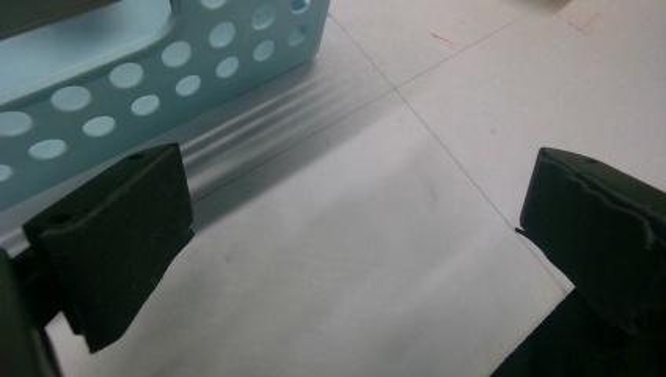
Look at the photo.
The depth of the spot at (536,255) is 133 mm.
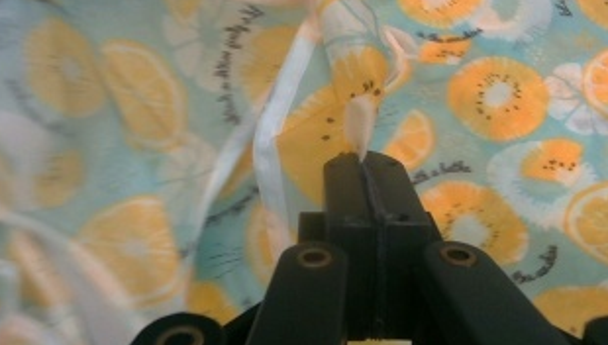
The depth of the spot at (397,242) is 79 mm.
